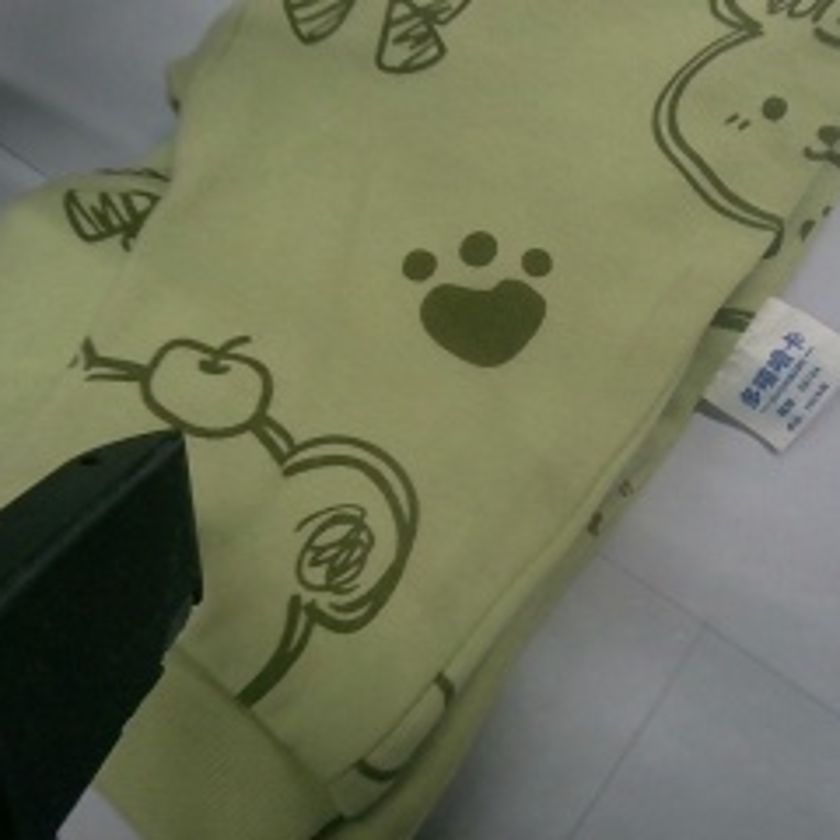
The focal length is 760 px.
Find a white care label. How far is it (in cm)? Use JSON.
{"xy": [789, 365], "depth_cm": 15.1}
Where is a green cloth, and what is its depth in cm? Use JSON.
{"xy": [428, 271], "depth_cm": 14.6}
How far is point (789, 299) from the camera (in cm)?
16.3
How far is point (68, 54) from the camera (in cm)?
19.9
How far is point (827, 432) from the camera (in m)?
0.154
